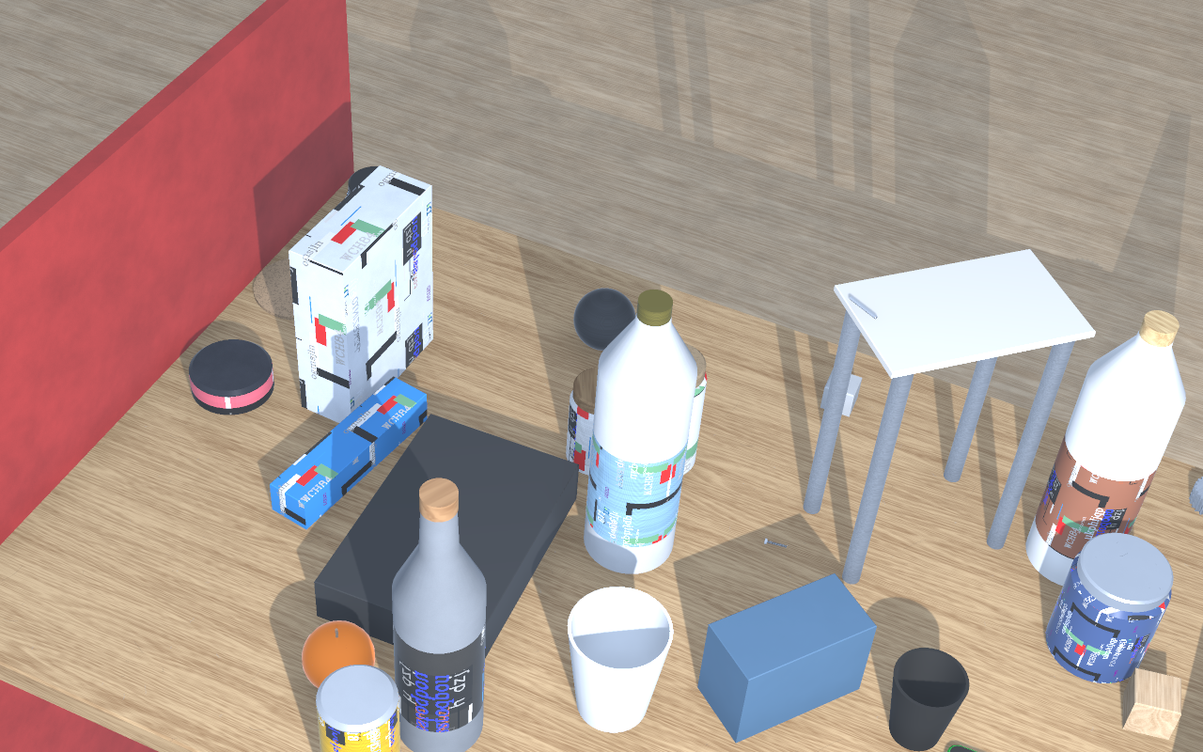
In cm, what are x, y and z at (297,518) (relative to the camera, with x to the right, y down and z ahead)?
(-29.4, 13.8, 164.0)

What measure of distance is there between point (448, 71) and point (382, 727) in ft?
7.18

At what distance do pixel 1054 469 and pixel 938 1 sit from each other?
2.26 metres

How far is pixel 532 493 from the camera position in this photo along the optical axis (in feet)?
5.34

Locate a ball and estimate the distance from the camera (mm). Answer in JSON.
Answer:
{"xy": [602, 317], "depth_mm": 1805}

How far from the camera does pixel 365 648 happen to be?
4.878ft

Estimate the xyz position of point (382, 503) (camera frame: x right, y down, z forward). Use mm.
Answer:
(-207, 120, 1606)

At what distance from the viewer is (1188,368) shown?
2862 mm

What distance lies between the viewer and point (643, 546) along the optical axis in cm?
160.3

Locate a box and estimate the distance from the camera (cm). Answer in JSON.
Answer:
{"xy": [492, 518], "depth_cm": 160.1}

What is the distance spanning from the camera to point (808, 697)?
1510 millimetres

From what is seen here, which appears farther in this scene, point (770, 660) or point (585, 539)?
point (585, 539)

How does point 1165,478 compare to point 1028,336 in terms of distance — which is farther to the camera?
point 1165,478

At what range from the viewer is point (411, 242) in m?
1.71

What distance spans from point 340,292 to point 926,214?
173.7 cm

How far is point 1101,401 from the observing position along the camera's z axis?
1.50 meters

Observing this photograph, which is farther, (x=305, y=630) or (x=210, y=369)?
(x=210, y=369)

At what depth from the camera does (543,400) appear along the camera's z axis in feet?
5.88
